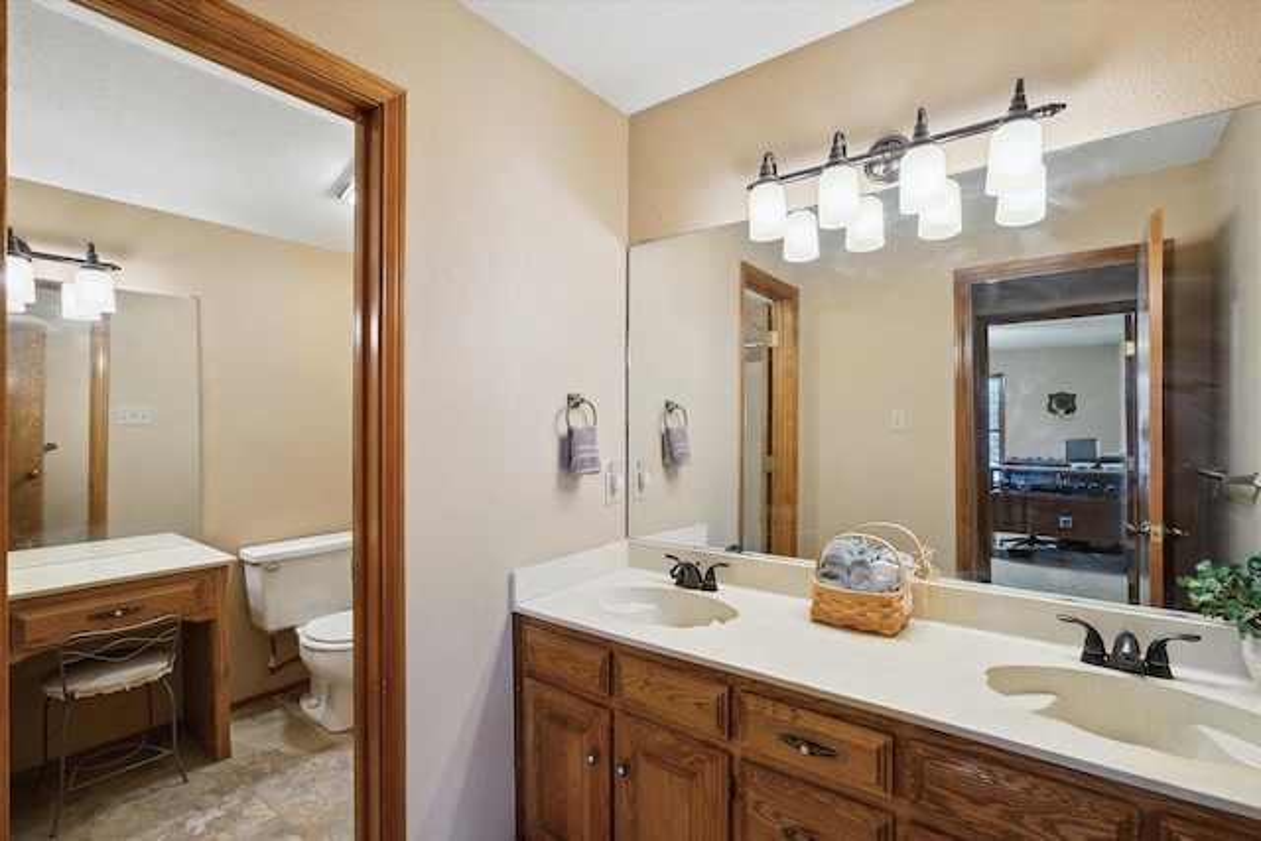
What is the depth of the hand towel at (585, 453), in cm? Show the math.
Opposite edges: (583, 426), (583, 475)
Actual size ≈ 16.3 cm
Size in the image = 475 − 426 = 49 px
Focal length ≈ 560 px
Depth = focal length × actual size / size in the image = 560 × 16.3 / 49 = 186.3 cm
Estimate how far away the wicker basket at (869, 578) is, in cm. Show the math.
Opposite edges: (862, 531), (862, 632)
Actual size ≈ 25.6 cm
Size in the image = 632 − 531 = 101 px
Depth = focal length × actual size / size in the image = 560 × 25.6 / 101 = 141.9 cm
